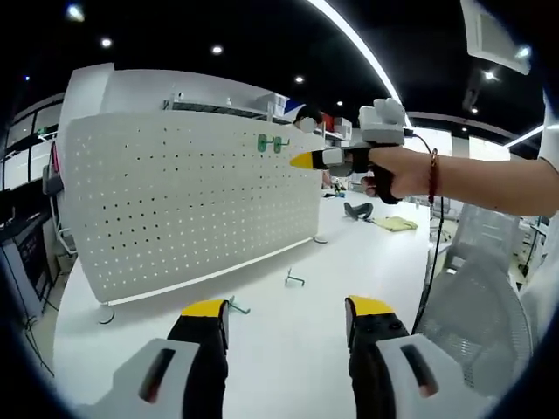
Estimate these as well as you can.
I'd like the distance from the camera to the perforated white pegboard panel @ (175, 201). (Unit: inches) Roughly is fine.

Roughly 12 in.

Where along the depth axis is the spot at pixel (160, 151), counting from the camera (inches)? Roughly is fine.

Roughly 11 in.

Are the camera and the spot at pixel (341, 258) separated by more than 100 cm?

No.

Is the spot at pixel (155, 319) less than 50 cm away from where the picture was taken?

Yes.

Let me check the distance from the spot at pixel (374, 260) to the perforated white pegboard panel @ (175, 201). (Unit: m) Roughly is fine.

Roughly 0.56 m.

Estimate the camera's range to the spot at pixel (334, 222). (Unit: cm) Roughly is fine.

Roughly 89 cm.

